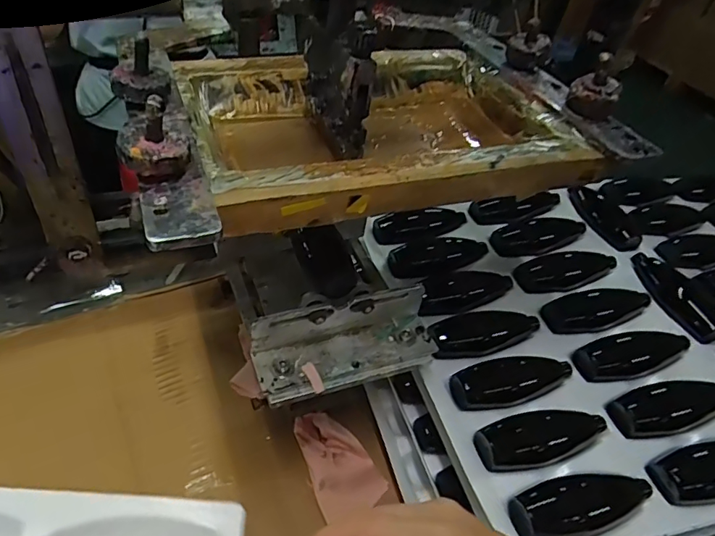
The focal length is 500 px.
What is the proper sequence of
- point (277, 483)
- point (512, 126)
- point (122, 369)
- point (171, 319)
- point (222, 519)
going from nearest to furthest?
point (222, 519), point (512, 126), point (277, 483), point (122, 369), point (171, 319)

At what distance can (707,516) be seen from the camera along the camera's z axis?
1.241 feet

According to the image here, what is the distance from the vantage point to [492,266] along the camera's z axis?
516 millimetres

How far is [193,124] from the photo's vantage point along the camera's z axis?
27.6cm

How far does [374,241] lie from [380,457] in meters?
0.220

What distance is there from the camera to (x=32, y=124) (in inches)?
16.62

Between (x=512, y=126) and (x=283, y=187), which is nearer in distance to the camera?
(x=283, y=187)

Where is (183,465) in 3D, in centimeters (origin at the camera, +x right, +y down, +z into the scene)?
(-15.9, 18.0, 44.0)

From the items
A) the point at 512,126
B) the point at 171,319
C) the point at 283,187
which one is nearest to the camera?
the point at 283,187

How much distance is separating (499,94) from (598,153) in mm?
88

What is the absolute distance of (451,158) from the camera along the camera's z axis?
284mm

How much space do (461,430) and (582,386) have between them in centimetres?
12.1

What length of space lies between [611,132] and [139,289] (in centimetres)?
51.9

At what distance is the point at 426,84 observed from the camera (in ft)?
1.259

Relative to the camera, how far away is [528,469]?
38.1 centimetres

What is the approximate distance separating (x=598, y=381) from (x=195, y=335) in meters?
0.397

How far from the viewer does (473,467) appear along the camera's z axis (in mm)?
375

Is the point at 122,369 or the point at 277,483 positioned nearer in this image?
the point at 277,483

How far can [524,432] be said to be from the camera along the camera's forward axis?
17.35 inches

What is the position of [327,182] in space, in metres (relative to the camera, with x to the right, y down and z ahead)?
(-0.016, -0.044, 0.253)

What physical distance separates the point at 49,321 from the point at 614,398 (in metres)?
0.569

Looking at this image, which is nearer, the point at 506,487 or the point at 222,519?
the point at 222,519

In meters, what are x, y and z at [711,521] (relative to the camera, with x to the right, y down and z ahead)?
(0.250, 0.180, 0.376)
